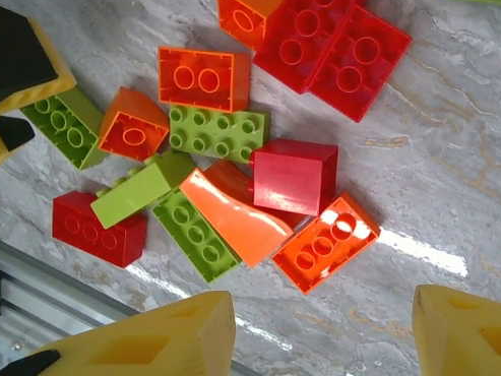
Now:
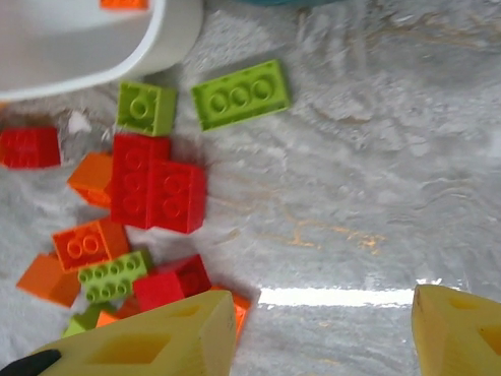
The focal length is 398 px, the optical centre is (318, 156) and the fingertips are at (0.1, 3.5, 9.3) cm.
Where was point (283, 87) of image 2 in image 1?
out of view
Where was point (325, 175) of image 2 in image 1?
out of view
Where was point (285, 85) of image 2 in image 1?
out of view
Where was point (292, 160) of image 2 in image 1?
out of view
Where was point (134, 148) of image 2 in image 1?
out of view
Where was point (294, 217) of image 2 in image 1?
[491, 155]
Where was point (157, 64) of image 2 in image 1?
out of view
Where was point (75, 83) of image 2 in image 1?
out of view
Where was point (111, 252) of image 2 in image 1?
[233, 101]
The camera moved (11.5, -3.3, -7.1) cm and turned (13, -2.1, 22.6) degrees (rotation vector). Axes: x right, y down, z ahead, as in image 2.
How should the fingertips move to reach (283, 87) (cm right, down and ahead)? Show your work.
In image 1: out of view, so can't triangulate
Depth ≈ 24.6 cm
Right of the camera = (x - centre x) · depth / focal length = (283 - 318) · 24.6 / 398 = -2.2 cm
Down from the camera = (y - centre y) · depth / focal length = (87 - 156) · 24.6 / 398 = -4.3 cm
From the fingertips = (right, down, depth) - fingertips = (-2.2, -4.3, 24.6) - (0.1, 3.5, 9.3) = (-2.3, -7.8, 15.3) cm
Would the fingertips close on that exact spot? no
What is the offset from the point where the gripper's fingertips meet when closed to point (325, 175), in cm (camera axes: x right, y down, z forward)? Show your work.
In image 1: out of view, so can't triangulate
Depth ≈ 26.1 cm
Right of the camera = (x - centre x) · depth / focal length = (325 - 318) · 26.1 / 398 = 0.5 cm
Down from the camera = (y - centre y) · depth / focal length = (175 - 156) · 26.1 / 398 = 1.2 cm
From the fingertips = (right, down, depth) - fingertips = (0.5, 1.2, 26.1) - (0.1, 3.5, 9.3) = (0.4, -2.3, 16.8) cm
Would the fingertips close on that exact spot? no
